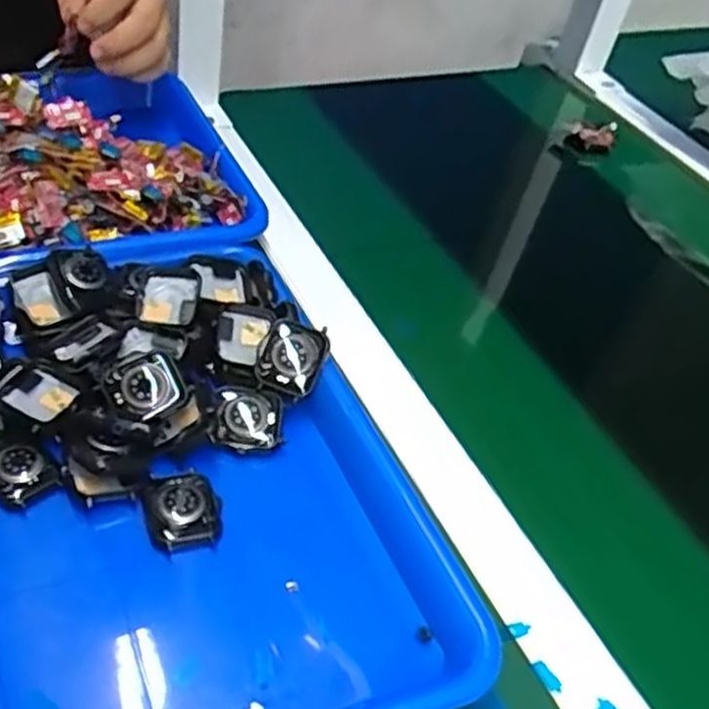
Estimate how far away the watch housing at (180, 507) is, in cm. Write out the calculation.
Edge pixels: (145, 520), (220, 505)
Actual span ≈ 4.0 cm
Span in the image = √((220 - 145)² + (520 - 505)²) = 76 px
Focal length ≈ 790 px
Depth = focal length × actual span / span in the image = 790 × 4.0 / 76 = 41.6 cm
